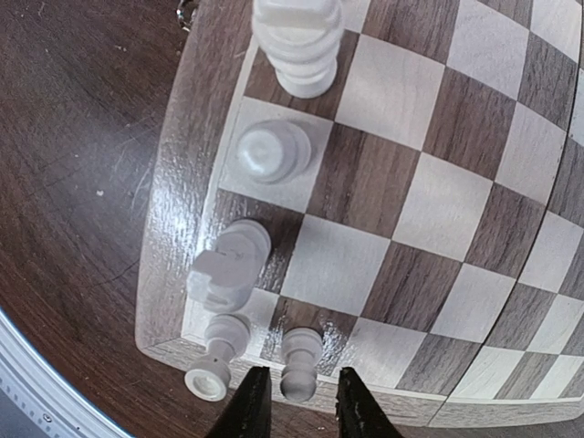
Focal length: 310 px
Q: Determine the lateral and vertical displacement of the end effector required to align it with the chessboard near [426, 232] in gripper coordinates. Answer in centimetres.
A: Shift 4.2 cm right and 4.3 cm up.
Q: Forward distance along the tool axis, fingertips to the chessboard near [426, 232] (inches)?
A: Approximately 1.0 in.
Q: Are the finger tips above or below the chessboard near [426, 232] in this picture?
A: In the picture, the finger tips are below the chessboard near [426, 232].
